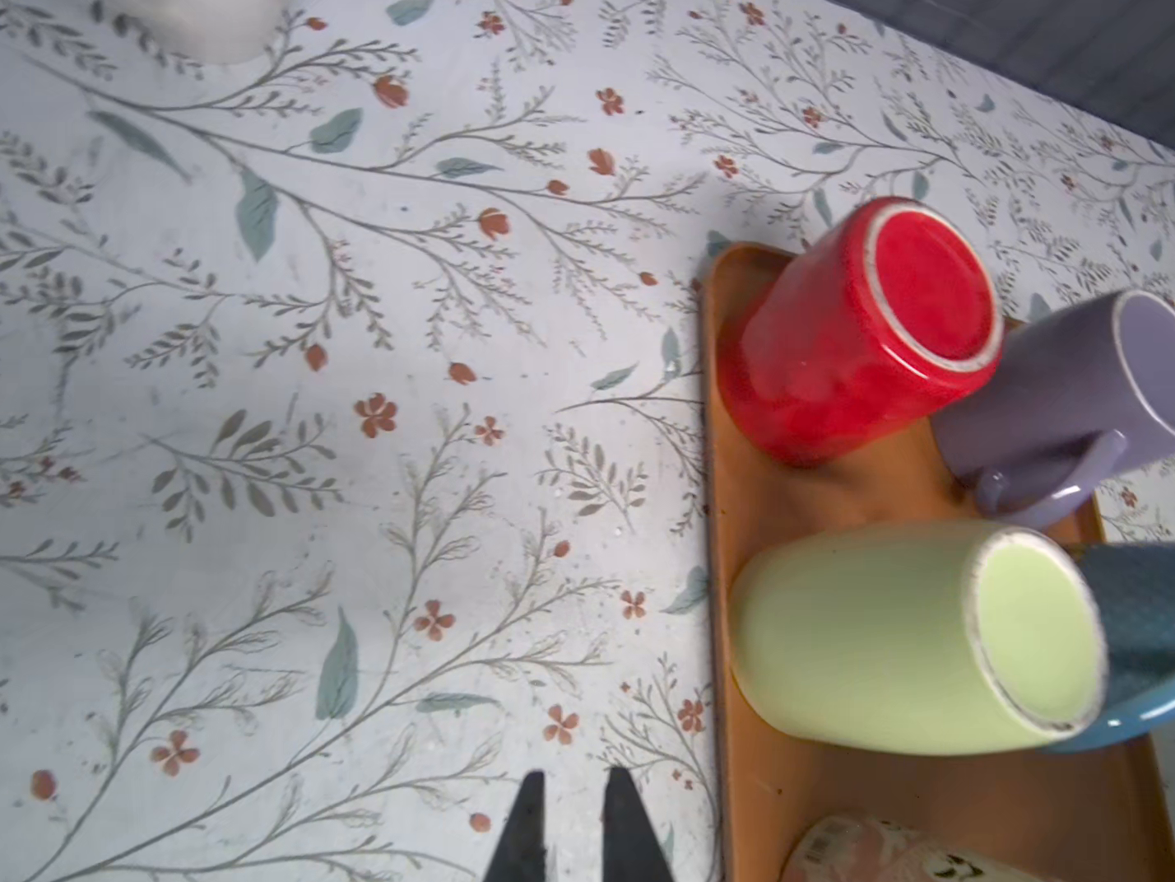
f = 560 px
Q: Suppose the image is cut down the middle and the two halves trade places. Would the red mug then sit in the right-hand half?
A: no
Q: To centre the red mug in the photo, should the camera be panned left or right?
A: right
